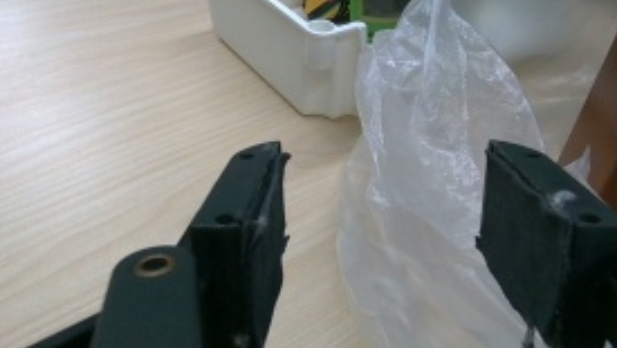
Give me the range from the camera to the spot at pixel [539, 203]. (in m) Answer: 0.08 meters
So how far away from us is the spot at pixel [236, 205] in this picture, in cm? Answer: 8 centimeters
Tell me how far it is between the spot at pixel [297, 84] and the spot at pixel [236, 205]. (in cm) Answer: 26 centimeters
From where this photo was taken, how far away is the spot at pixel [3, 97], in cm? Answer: 36 centimeters
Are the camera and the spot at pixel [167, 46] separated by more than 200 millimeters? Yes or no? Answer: Yes
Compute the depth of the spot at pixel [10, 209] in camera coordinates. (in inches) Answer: 11 inches
